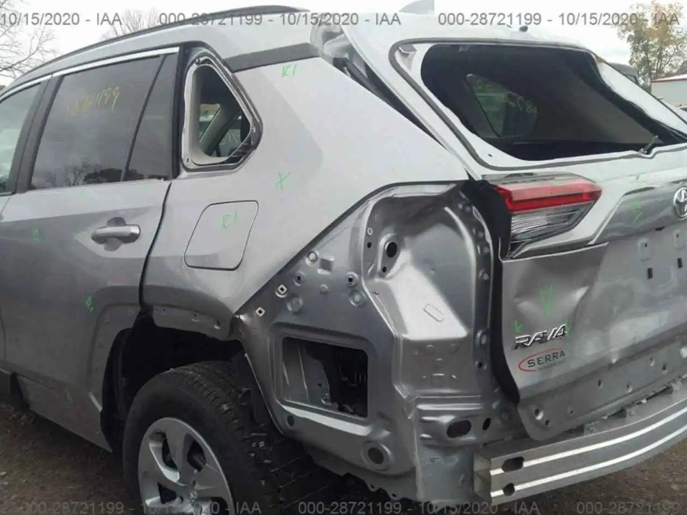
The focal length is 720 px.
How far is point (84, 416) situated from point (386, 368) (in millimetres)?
1533

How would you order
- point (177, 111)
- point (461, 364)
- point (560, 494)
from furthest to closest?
point (560, 494) > point (177, 111) > point (461, 364)

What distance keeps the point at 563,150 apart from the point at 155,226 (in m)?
1.66

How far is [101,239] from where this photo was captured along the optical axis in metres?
2.48

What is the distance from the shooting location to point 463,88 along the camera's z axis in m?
3.05

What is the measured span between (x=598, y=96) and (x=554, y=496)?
168 centimetres

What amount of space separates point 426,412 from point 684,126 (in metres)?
1.82

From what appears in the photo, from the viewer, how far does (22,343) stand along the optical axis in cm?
298

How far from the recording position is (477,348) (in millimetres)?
1848

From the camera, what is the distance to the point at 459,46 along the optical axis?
2.41m

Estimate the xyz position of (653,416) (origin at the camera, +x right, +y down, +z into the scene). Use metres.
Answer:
(0.94, 0.49, 2.26)

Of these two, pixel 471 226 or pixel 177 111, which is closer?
pixel 471 226

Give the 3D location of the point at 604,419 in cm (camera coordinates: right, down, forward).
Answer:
(77, 48, 218)

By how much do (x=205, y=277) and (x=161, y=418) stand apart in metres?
0.54

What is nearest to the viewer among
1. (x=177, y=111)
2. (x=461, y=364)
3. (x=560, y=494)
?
(x=461, y=364)

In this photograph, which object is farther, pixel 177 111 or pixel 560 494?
pixel 560 494

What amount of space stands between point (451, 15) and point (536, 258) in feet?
4.14

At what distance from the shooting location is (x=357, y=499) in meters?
2.18

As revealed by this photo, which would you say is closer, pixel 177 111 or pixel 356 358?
pixel 356 358

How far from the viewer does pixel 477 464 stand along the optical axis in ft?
6.13

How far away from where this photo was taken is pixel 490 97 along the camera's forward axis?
323cm

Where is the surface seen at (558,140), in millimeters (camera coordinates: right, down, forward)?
(902, -490, 3186)

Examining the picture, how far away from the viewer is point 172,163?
7.94 ft
